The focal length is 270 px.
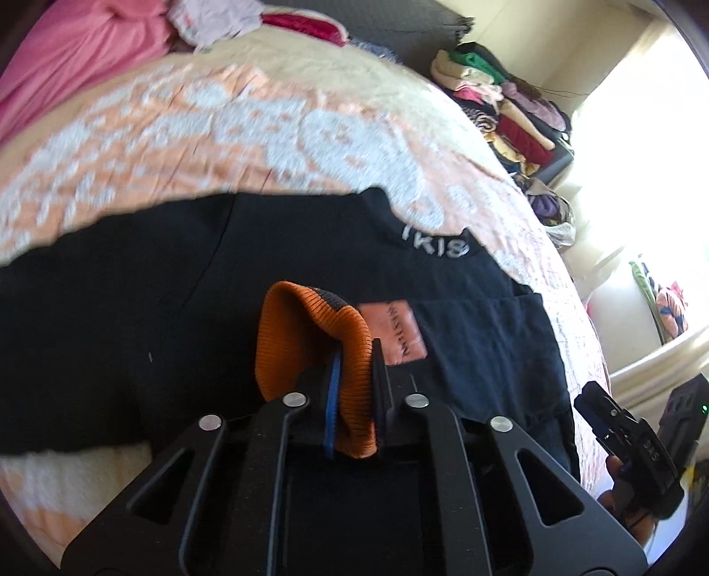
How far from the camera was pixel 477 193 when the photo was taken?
1.491 feet

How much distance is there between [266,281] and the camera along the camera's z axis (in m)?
0.158

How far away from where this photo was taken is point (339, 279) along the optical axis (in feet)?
0.604

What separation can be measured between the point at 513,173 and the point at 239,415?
71.12 inches

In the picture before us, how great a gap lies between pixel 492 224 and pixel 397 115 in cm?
33.0

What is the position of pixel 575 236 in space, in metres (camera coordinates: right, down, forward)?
(1.377, -0.286, 1.267)

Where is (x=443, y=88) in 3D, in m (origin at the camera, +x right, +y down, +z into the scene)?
(0.545, -1.174, 1.283)

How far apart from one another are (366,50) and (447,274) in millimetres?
1582

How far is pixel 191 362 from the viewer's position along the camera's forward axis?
114mm

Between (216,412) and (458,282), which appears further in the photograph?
(458,282)

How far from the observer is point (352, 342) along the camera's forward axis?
0.100m

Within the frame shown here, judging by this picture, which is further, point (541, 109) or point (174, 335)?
point (541, 109)

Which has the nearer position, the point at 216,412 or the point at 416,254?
the point at 216,412

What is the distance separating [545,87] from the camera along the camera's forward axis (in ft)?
4.898

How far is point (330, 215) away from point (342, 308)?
0.116 m

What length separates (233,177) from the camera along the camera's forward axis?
203mm

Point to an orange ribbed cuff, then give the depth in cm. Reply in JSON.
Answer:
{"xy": [301, 336], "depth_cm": 12.0}

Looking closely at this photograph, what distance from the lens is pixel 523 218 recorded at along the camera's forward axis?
1.738 ft
